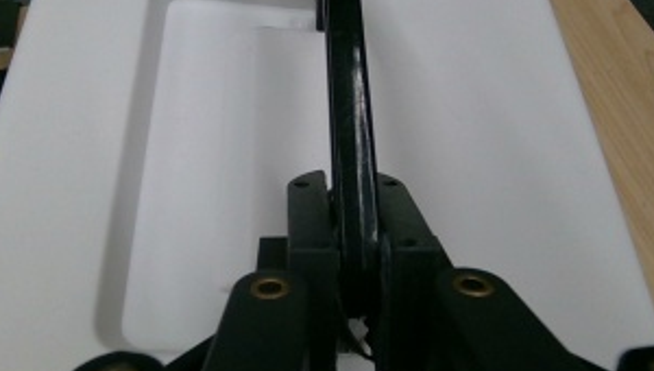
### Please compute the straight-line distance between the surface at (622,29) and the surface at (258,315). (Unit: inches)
17.5 inches

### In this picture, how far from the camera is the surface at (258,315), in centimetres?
6.5 centimetres

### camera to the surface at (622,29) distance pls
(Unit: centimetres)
39.9 centimetres

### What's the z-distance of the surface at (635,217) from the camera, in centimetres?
33.8 centimetres

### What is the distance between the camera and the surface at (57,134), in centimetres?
14.5 centimetres

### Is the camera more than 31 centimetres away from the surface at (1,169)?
no

